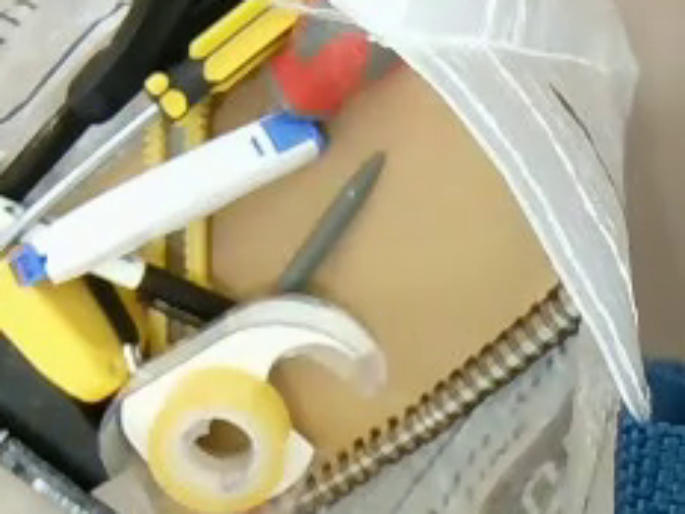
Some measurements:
Q1. Determine the physical width of the tape roll located at [214, 477].
A1. approximately 3.3 centimetres

Q2. Give me the depth of the tape roll located at [214, 477].
A2. approximately 25.6 centimetres

